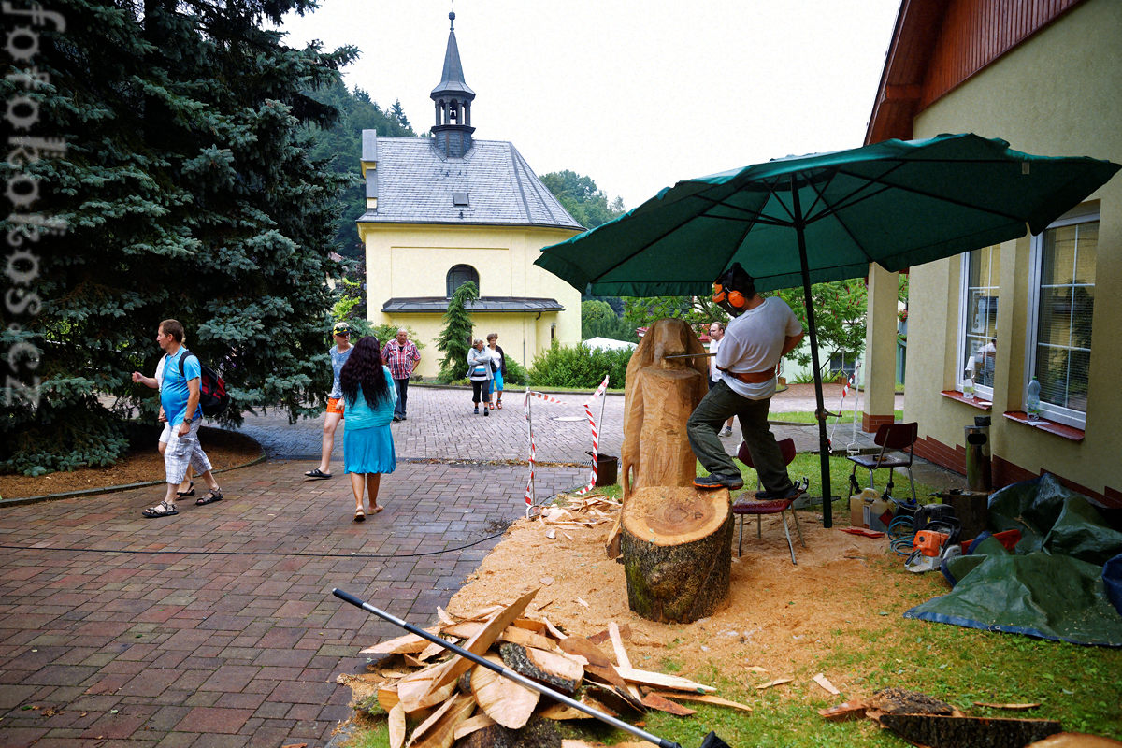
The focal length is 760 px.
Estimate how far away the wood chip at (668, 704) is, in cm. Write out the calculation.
Edge pixels: (643, 697), (694, 713)
Actual size ≈ 26.2 cm
Apparent size = √((694 − 643)² + (713 − 697)²) = 53 px
Depth = focal length × actual size ÷ apparent size = 760 × 26.2 ÷ 53 = 375.7 cm
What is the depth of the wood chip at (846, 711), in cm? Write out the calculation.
Edge pixels: (819, 714), (868, 706)
Actual size ≈ 23.0 cm
Apparent size = √((868 − 819)² + (714 − 706)²) = 50 px
Depth = focal length × actual size ÷ apparent size = 760 × 23.0 ÷ 50 = 349.6 cm
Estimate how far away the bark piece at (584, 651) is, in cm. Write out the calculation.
Edge pixels: (561, 640), (609, 663)
Actual size ≈ 28.4 cm
Apparent size = √((609 − 561)² + (663 − 640)²) = 53 px
Depth = focal length × actual size ÷ apparent size = 760 × 28.4 ÷ 53 = 407.2 cm
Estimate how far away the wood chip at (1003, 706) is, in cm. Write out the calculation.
Edge pixels: (974, 704), (1040, 706)
Actual size ≈ 29.5 cm
Apparent size = √((1040 − 974)² + (706 − 704)²) = 66 px
Depth = focal length × actual size ÷ apparent size = 760 × 29.5 ÷ 66 = 339.7 cm
